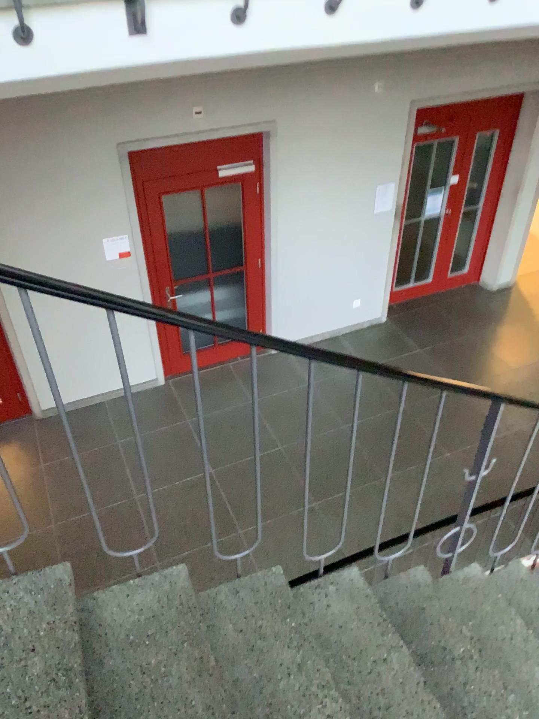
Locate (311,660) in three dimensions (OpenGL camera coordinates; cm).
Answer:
(12, -87, -167)

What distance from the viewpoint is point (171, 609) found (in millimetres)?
1596

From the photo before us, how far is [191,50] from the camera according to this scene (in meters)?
1.62

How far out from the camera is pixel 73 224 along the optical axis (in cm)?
486

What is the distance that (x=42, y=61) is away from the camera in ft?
4.92

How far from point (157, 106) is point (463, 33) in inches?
129

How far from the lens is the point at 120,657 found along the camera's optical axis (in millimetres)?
1474

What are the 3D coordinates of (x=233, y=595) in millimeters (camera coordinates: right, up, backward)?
(-108, -742, -1806)

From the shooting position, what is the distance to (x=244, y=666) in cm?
158

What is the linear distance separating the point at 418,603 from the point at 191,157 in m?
3.95

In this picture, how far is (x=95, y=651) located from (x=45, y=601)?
19cm

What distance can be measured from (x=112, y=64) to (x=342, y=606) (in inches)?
69.8

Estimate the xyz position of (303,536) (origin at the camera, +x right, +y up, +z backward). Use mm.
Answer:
(129, -682, -2191)

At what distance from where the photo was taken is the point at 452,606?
7.17 feet

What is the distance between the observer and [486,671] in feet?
6.38

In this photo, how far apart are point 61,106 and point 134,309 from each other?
13.0 feet

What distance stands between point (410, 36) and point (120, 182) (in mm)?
3486

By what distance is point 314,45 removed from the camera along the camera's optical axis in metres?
1.70
